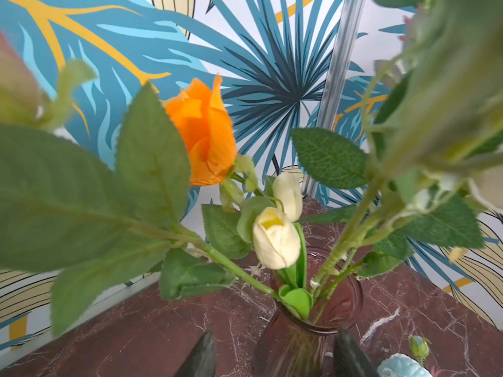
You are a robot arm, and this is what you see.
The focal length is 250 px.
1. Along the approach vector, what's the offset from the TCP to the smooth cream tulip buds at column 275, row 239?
about 7.5 centimeters
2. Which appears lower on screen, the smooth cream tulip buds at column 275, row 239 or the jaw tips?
the jaw tips
